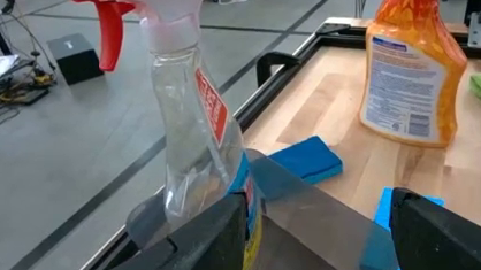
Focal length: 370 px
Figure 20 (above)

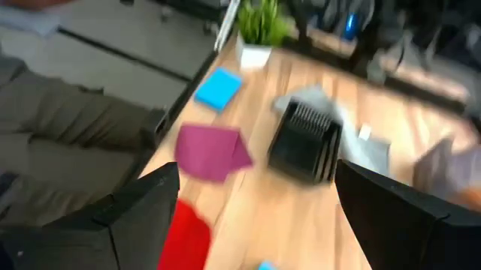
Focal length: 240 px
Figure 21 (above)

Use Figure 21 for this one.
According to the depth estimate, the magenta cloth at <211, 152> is 0.42 m from the camera.
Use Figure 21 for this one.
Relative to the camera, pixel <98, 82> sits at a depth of 1.55 m.
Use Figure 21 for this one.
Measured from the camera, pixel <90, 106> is 0.65 m away.
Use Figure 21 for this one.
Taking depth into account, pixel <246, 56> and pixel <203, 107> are 0.16 m apart.
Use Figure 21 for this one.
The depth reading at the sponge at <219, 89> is 0.51 m.
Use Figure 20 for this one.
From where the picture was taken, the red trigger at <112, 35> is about 0.22 m away.
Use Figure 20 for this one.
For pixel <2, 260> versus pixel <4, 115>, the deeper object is pixel <4, 115>.
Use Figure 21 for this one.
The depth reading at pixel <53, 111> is 0.61 m.
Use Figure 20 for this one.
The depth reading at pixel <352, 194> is 0.41 m.
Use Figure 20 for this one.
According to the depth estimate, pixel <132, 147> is 2.16 m from the camera.
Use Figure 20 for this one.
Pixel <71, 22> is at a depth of 4.18 m.
